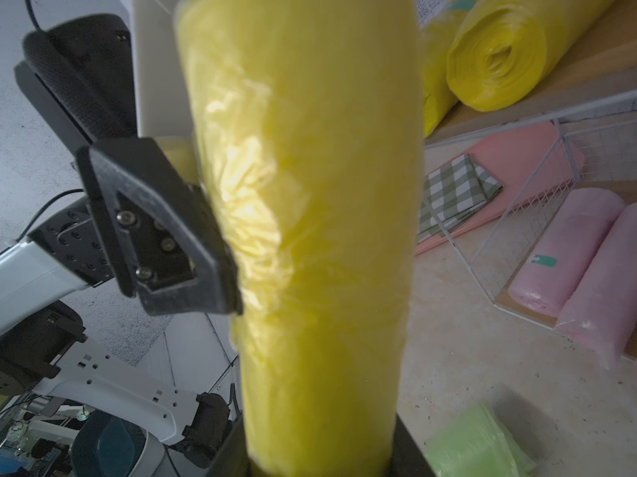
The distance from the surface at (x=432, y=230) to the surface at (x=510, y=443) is 0.323 m.
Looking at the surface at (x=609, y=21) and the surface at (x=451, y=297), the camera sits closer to the surface at (x=609, y=21).
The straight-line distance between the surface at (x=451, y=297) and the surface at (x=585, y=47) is 0.314 m.
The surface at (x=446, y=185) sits 0.519 m from the camera.
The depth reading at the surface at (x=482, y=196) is 0.436 m.
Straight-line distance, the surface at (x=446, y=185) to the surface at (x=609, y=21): 0.417 m.
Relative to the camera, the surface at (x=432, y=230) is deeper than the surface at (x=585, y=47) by 0.360 m.
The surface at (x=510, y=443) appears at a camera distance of 0.211 m.
